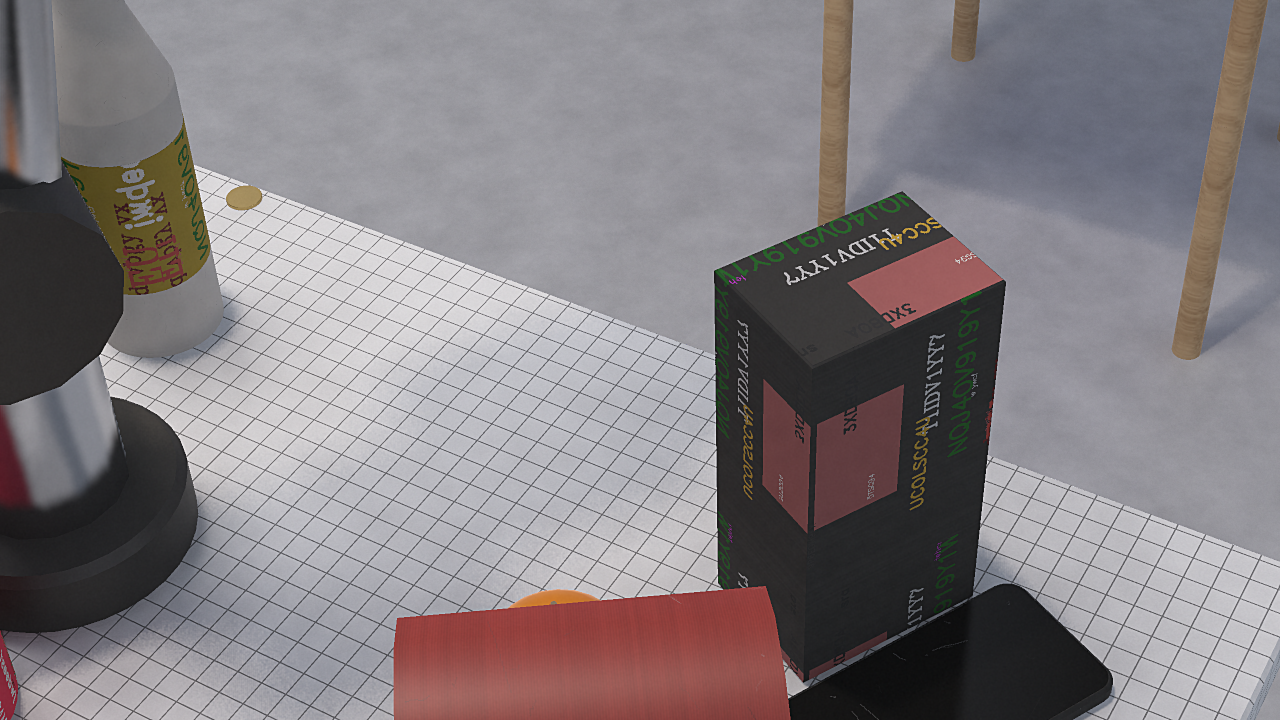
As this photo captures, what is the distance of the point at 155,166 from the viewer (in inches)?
38.61

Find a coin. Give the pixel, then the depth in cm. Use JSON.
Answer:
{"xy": [244, 197], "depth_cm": 113.5}

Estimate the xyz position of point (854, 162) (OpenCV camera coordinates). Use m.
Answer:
(0.234, -0.215, 2.384)

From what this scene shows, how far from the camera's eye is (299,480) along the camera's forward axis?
985 mm

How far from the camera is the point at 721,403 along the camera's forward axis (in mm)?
854

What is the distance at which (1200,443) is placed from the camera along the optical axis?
2051 mm

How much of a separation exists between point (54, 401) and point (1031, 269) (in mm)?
1514

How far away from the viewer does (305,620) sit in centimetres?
92.4

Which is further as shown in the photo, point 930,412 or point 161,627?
point 161,627

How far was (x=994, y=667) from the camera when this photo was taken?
2.897 ft

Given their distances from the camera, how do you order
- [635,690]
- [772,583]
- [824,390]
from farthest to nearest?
[772,583]
[824,390]
[635,690]

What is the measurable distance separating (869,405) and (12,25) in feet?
1.097

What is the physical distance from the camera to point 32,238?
80.4 centimetres

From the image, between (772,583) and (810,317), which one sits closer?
(810,317)

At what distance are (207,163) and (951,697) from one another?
5.571ft

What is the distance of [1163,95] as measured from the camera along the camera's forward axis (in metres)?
2.456

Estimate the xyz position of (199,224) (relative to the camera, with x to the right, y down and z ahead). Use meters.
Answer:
(-0.206, -0.063, 1.025)

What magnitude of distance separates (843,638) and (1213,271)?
127.8 cm
